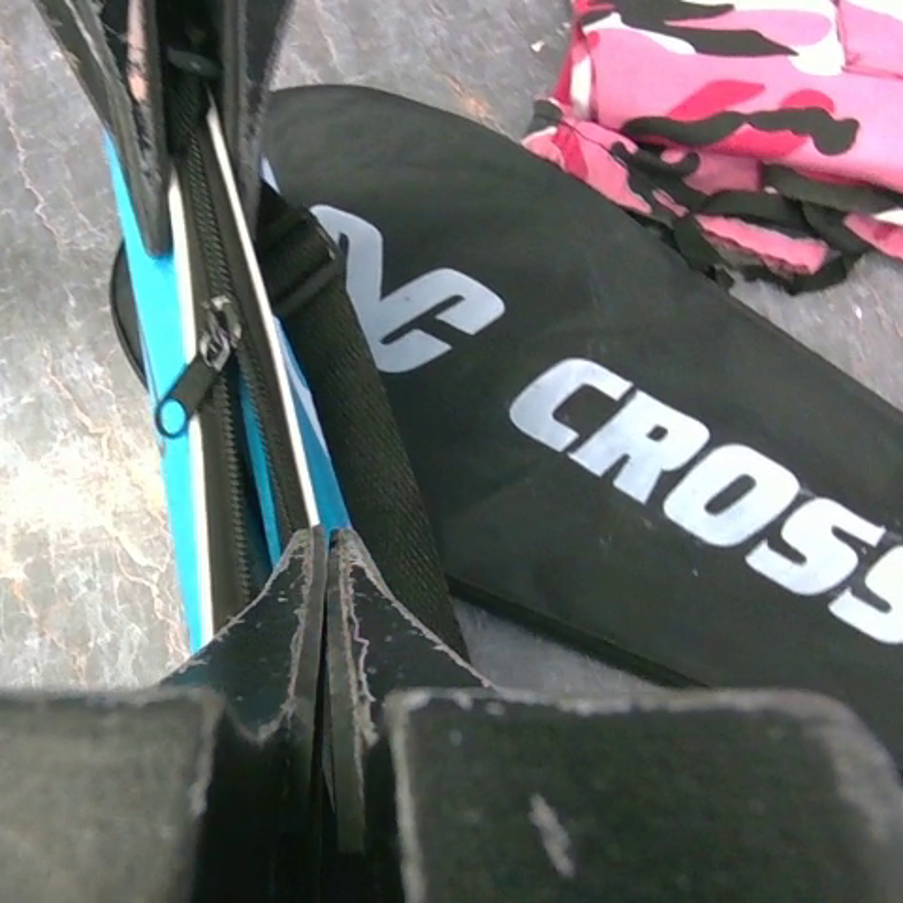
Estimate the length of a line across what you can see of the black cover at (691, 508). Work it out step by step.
Actual size ≈ 18.4 cm
Edges: (592, 652), (803, 348)
Size in the image = √((803 - 592)² + (652 - 348)²) = 370 px
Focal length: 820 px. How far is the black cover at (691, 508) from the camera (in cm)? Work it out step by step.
Depth = focal length × actual size / size in the image = 820 × 18.4 / 370 = 40.8 cm
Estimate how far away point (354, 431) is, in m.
0.201
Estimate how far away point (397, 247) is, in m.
0.420
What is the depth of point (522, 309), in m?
0.404
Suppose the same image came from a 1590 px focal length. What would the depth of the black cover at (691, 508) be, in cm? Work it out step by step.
Depth = focal length × actual size / size in the image = 1590 × 18.4 / 370 = 79.1 cm
